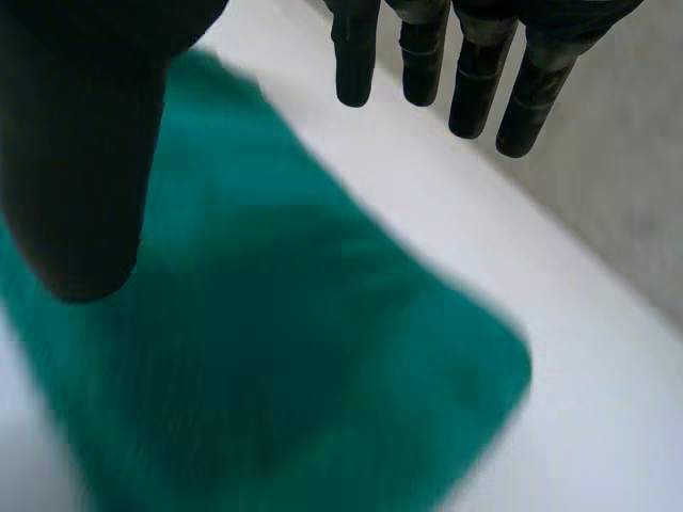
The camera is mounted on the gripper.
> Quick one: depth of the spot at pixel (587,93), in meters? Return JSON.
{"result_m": 0.552}
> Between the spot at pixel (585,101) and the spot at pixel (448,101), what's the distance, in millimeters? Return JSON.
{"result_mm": 196}
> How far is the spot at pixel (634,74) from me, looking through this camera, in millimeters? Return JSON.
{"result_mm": 516}
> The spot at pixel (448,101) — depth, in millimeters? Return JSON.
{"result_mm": 672}
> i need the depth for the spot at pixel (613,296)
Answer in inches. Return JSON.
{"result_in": 19.8}
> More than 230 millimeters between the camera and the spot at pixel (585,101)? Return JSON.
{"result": true}
